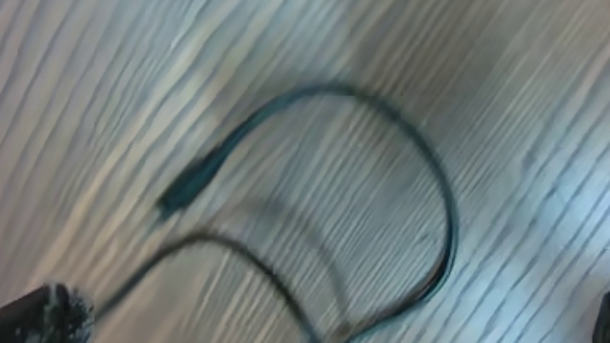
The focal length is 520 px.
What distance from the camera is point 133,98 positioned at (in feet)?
0.80

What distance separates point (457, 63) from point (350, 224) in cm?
9.3

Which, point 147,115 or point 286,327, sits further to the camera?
point 286,327

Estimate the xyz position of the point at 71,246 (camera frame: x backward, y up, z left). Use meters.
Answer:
(-0.266, -0.036, 0.114)

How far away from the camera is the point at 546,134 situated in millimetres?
238

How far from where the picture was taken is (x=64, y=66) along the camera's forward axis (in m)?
0.24

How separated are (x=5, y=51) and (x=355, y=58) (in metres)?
0.16

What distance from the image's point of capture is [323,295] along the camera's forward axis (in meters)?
0.27

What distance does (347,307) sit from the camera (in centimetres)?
26.9

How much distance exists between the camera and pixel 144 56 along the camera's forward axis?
0.24 metres

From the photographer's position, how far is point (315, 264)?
26.3cm

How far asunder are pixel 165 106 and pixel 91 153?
43 millimetres

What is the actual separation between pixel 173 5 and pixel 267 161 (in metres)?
0.08

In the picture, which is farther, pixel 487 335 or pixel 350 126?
pixel 487 335

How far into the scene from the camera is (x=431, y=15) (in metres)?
0.23

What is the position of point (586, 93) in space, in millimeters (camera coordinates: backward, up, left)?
(-231, 36, -133)

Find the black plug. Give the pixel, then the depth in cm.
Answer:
[182, 195], 25.5 cm

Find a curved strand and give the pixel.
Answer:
(433,160)

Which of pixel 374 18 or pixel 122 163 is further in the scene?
pixel 122 163
